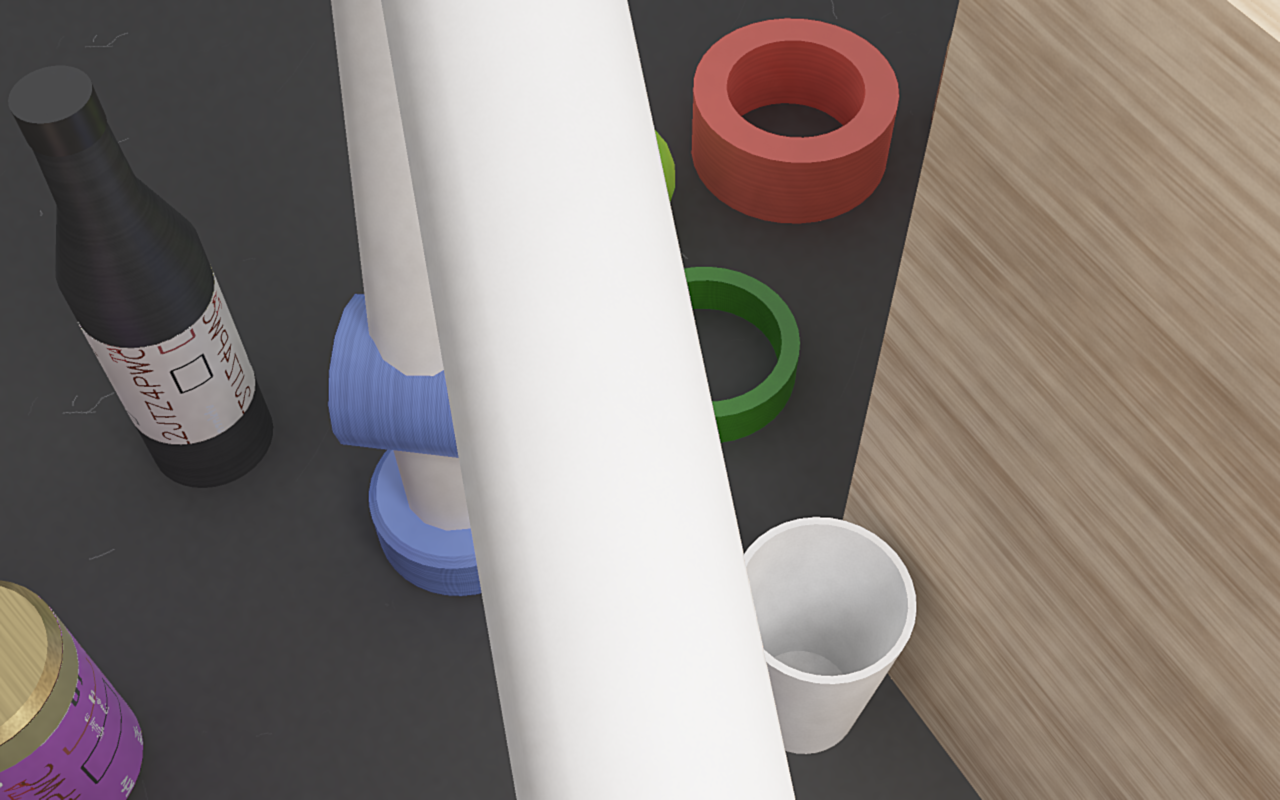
So is the cup at (827,623) further from the camera than 1000 millimeters, would you say?
No

So is the bottle at (142,291) further from the camera than 900 millimeters, would you say?
No

So is the point at (62,355) further from the camera than 400 millimeters, would you say?
Yes

So is the point at (717,604) further from the camera than 560 millimeters, would you say?
No

So is the point at (591,450) further from the camera than 400 millimeters, would you say?
No

